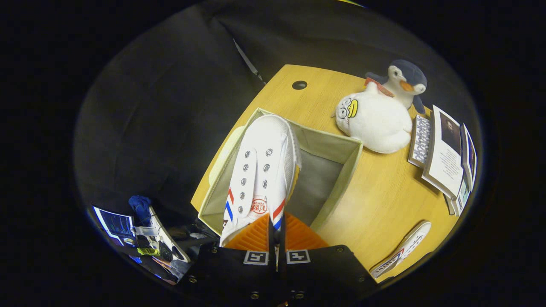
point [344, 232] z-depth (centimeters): 27.2
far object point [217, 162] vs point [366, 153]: point [217, 162]
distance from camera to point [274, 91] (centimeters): 50.3
